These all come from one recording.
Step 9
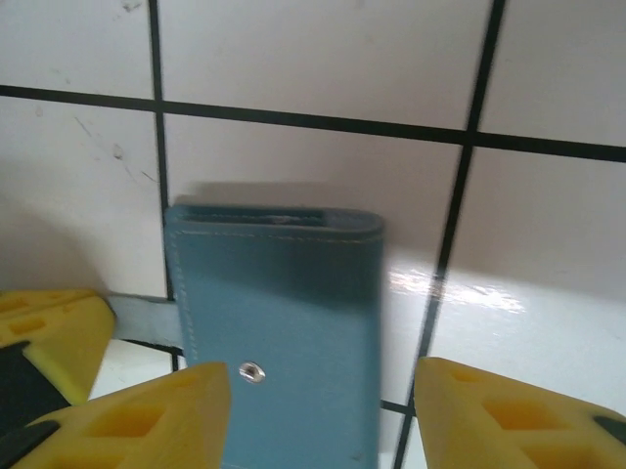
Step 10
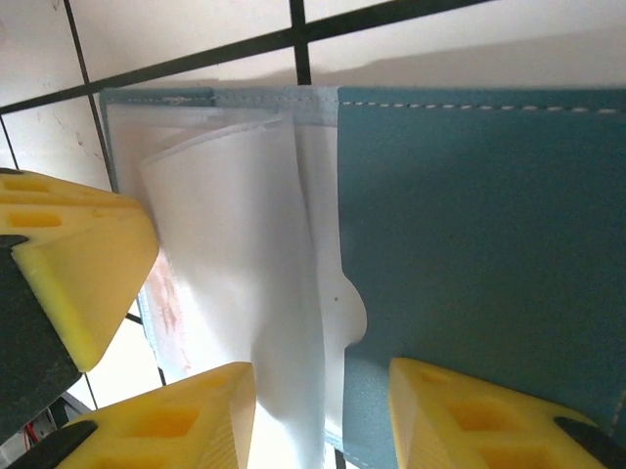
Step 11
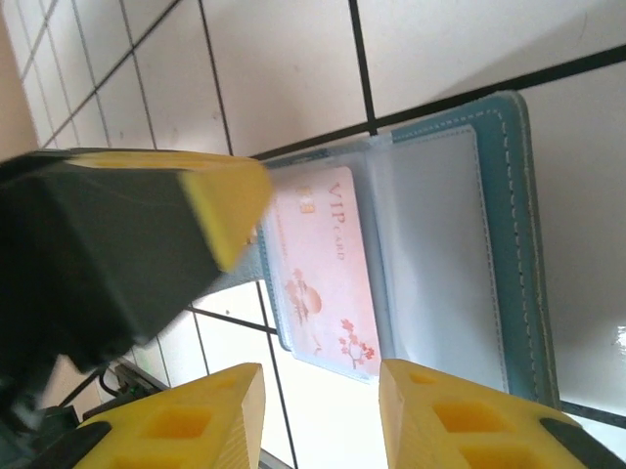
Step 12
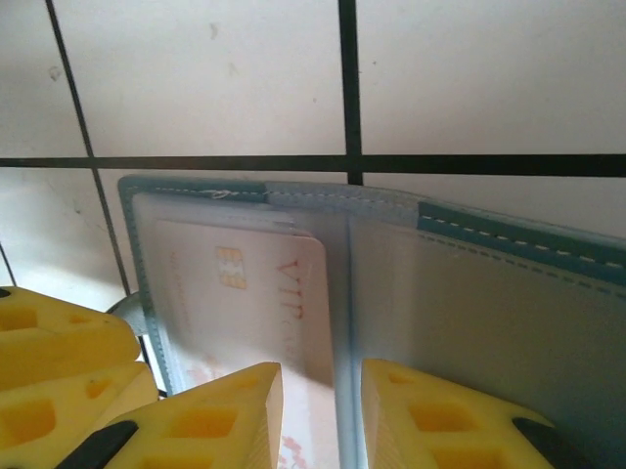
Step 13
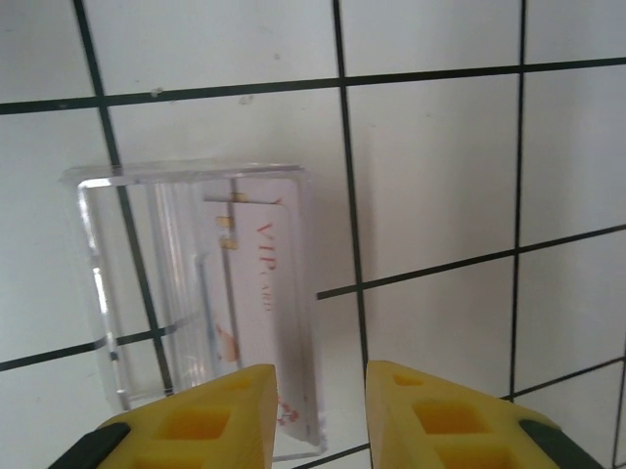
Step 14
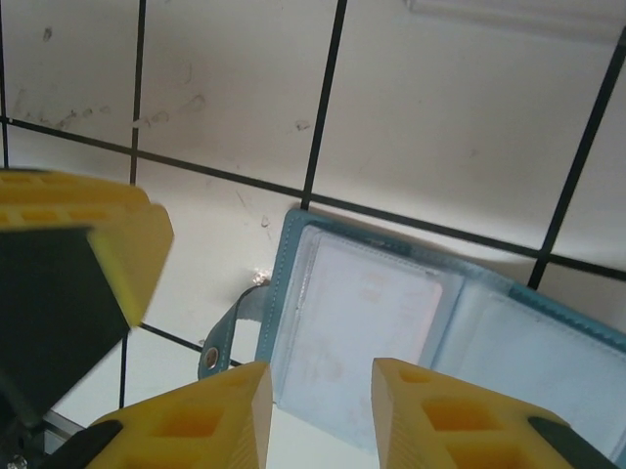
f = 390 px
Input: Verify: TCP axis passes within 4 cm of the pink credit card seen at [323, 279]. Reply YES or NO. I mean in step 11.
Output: YES
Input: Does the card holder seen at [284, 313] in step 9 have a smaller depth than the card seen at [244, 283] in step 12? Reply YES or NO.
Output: NO
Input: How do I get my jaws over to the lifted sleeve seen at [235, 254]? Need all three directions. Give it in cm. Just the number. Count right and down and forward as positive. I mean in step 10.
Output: [-2.3, -2.2, 2.3]
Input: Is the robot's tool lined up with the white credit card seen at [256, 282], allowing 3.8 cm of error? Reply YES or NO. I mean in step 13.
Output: YES
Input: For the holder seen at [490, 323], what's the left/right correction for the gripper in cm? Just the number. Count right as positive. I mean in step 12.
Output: 3.4
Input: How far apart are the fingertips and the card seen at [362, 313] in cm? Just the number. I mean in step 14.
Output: 8.0
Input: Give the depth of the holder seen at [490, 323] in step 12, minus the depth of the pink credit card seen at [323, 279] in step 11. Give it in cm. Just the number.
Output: -9.1
